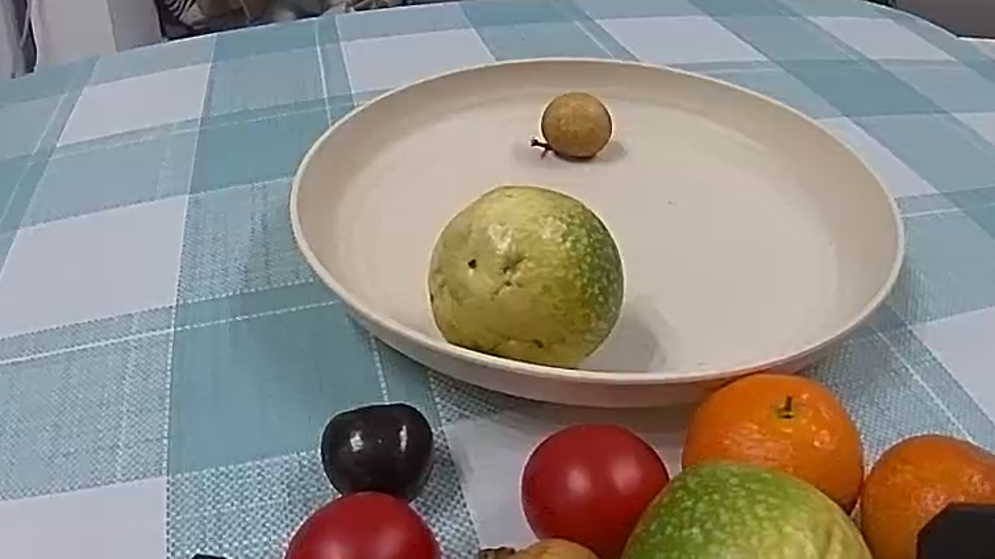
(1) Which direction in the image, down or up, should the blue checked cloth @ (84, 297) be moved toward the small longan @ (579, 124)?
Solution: up
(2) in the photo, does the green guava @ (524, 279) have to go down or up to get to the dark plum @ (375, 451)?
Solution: down
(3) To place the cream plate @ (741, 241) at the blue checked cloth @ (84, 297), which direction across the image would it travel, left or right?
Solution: left
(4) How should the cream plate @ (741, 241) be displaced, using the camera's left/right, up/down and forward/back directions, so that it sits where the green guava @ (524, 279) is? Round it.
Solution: 7 centimeters left; 2 centimeters down; 9 centimeters back
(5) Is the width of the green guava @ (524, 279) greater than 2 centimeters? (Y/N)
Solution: Y
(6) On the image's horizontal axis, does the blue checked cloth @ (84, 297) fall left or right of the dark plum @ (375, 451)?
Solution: left
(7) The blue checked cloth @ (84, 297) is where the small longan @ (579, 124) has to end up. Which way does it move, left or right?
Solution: left
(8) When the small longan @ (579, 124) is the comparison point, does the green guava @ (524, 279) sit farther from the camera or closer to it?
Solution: closer
